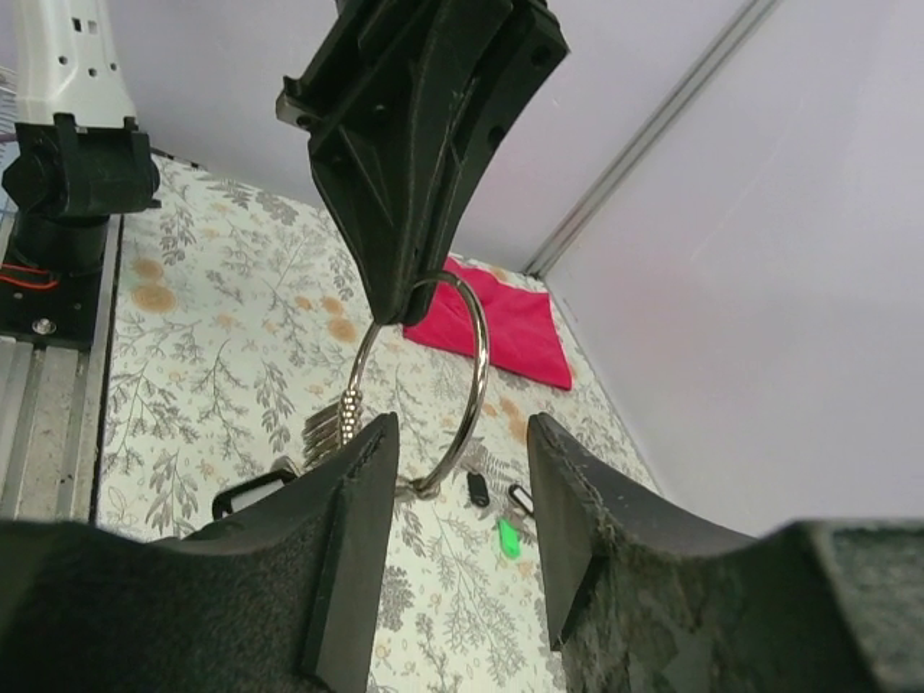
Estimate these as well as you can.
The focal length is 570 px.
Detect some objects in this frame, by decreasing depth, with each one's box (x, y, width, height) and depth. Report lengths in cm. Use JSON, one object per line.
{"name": "red cloth", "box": [404, 258, 168, 132], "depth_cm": 84.8}
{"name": "small black object", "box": [466, 472, 23, 36], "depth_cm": 61.5}
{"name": "green plastic object", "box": [498, 518, 23, 41], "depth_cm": 58.9}

